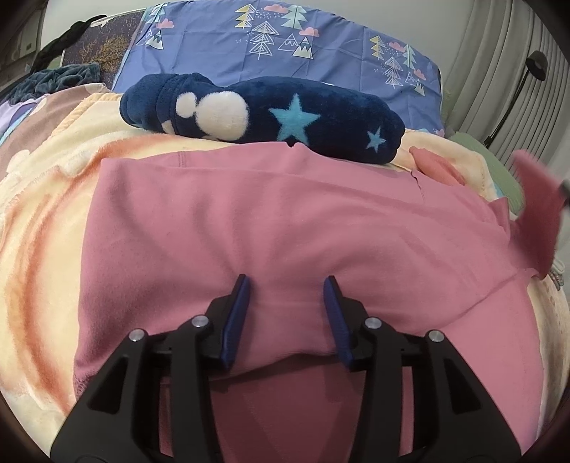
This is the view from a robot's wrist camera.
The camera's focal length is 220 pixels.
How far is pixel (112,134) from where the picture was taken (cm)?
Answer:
Around 19.4 centimeters
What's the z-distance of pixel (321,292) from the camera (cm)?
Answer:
Around 11.6 centimeters
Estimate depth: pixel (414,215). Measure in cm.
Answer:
Around 17.9 centimeters
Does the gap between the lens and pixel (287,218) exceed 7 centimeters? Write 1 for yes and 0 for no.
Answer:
1
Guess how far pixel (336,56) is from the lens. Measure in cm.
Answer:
Around 67.4 centimeters
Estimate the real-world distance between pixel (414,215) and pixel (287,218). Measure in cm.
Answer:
Around 12.8 centimeters
